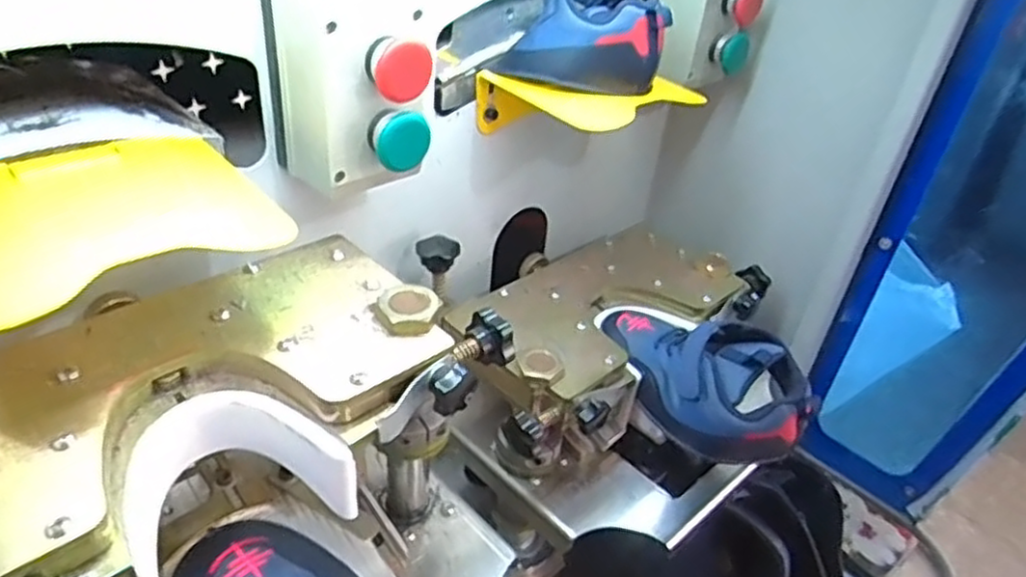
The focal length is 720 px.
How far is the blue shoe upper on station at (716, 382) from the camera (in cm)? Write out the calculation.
Endpoints: (601, 322), (792, 450)
Actual size ≈ 19.1 cm
Apparent size = √((792 - 601)² + (450 - 322)²) = 230 px
Distance = focal length × actual size / apparent size = 720 × 19.1 / 230 = 59.8 cm
